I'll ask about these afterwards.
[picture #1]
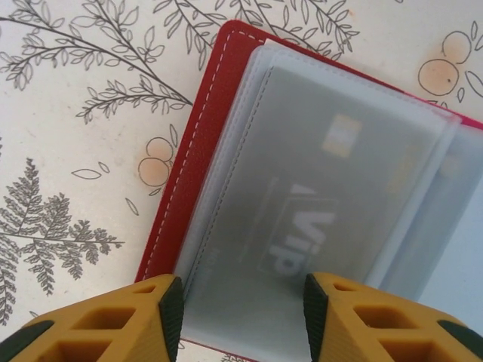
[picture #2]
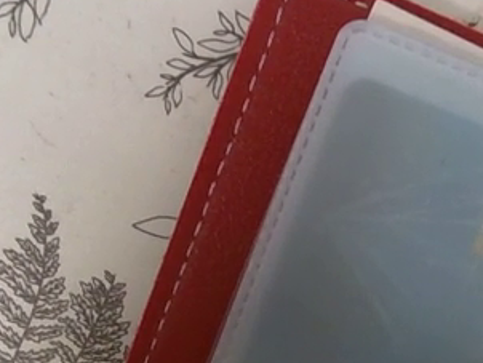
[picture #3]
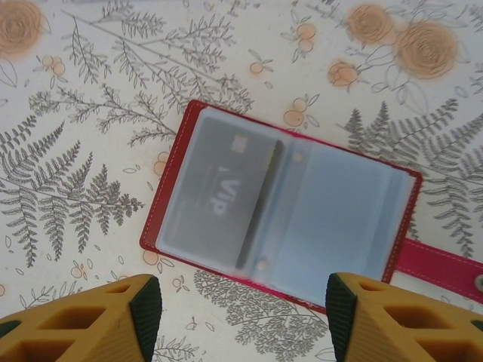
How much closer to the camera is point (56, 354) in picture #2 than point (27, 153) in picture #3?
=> 11.2 cm.
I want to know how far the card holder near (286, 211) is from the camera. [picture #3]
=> 18.8 cm.
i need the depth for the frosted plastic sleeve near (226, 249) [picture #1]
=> 9.1 cm.
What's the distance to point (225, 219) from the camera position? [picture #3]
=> 18.8 cm.
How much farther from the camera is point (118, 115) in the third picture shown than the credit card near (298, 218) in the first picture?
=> 11.7 cm.
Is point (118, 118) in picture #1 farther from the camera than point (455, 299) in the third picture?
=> No.
